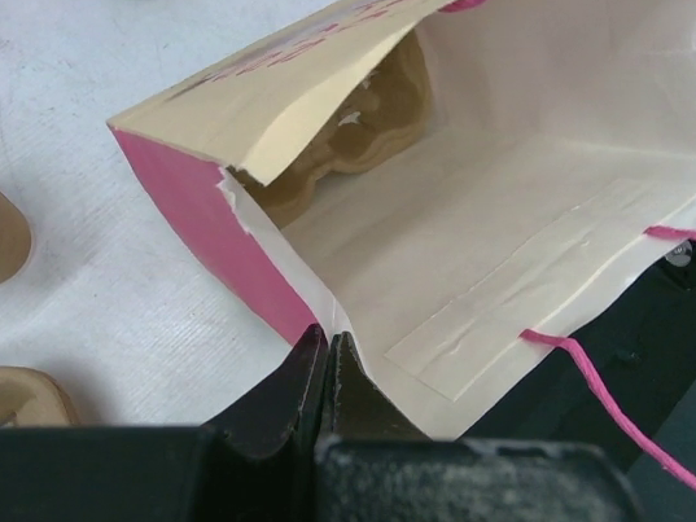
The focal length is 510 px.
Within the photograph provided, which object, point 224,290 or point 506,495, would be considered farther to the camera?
point 224,290

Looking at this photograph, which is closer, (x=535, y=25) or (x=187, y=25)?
(x=535, y=25)

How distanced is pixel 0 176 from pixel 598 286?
402 millimetres

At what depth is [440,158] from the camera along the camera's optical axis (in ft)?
1.098

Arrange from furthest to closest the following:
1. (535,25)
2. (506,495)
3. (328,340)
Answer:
1. (535,25)
2. (328,340)
3. (506,495)

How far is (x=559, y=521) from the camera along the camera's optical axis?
1.17 inches

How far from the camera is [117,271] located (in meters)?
0.375

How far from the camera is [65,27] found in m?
0.404

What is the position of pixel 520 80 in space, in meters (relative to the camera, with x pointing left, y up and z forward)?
(-0.101, 0.106, 0.303)

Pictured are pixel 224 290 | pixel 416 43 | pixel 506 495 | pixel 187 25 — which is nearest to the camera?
pixel 506 495

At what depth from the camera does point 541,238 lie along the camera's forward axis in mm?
229

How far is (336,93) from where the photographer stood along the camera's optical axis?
0.111 meters

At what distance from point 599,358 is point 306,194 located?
0.920ft

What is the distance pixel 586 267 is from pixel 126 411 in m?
0.315

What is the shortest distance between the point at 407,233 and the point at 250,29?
26.0cm

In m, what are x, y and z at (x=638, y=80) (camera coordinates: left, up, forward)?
(-0.140, 0.087, 0.248)

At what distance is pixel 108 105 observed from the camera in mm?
398

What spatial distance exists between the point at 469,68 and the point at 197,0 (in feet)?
0.795

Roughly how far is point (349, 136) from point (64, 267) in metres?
0.228

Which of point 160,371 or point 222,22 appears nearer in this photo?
point 160,371

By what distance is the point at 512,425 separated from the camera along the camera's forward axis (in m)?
0.400

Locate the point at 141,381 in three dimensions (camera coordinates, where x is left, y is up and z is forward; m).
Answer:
(0.149, -0.087, 0.363)

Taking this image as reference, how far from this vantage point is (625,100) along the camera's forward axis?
25.6 centimetres
